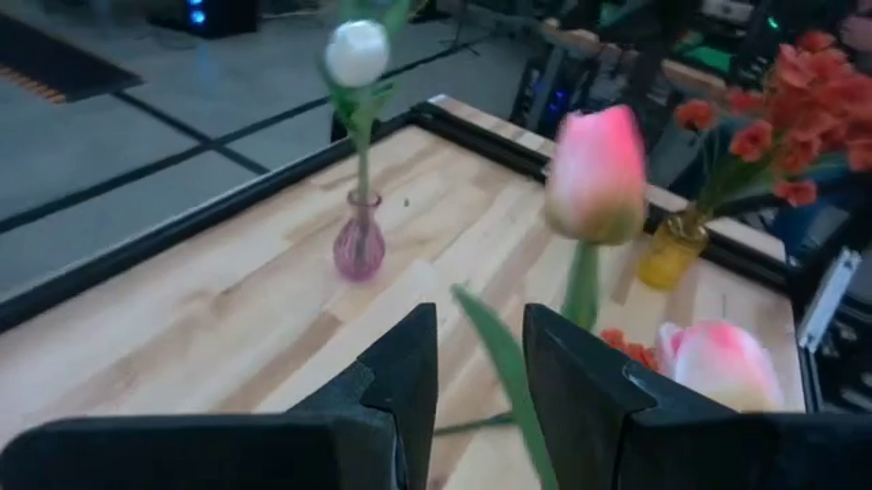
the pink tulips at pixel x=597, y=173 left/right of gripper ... right
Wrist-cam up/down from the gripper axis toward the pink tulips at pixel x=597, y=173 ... up
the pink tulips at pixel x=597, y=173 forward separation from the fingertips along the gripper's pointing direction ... 48 mm
